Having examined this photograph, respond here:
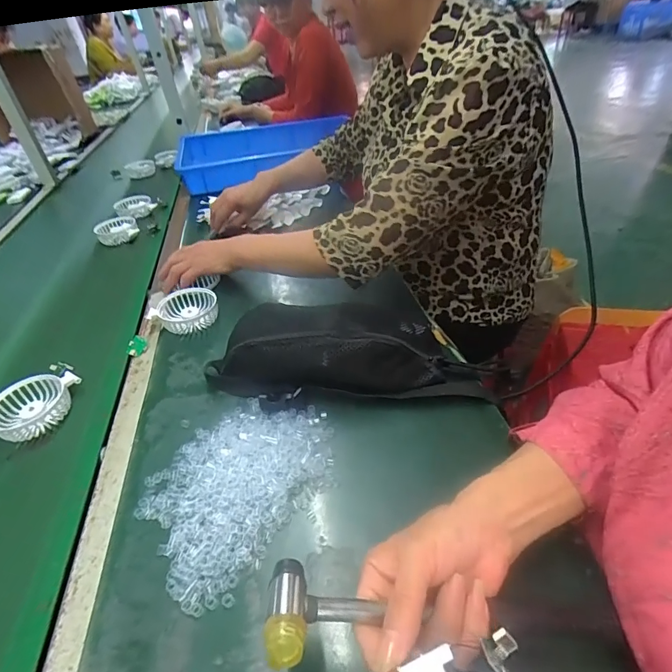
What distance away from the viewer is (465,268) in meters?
0.708

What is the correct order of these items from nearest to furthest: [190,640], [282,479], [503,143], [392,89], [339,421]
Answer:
[190,640] < [282,479] < [339,421] < [503,143] < [392,89]

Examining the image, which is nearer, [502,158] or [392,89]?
[502,158]

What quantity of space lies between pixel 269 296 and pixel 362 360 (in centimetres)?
31.5

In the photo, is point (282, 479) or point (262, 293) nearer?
point (282, 479)

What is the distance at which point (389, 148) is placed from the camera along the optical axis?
0.668 meters

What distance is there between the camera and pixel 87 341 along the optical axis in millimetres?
827

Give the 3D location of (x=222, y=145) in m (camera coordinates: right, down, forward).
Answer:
(-0.373, -0.627, 1.357)

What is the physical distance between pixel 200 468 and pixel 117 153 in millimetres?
1753

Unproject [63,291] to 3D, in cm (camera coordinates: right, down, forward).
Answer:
(-55.5, -9.1, 84.2)

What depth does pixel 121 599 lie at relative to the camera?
346 millimetres

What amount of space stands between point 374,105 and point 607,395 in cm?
65.0

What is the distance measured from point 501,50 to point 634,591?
21.86 inches

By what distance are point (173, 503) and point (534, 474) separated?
1.072 feet

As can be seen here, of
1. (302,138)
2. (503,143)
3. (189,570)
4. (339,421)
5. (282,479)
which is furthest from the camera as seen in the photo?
(302,138)

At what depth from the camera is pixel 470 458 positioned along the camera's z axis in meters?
0.481

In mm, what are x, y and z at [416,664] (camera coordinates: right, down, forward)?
(44, 178, 224)

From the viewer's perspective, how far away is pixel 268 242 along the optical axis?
0.614 m

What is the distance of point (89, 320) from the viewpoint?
85.0 centimetres

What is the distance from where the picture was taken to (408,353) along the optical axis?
47.8cm

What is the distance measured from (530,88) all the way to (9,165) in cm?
155.3

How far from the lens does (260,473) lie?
15.94 inches

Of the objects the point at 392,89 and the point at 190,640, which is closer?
the point at 190,640
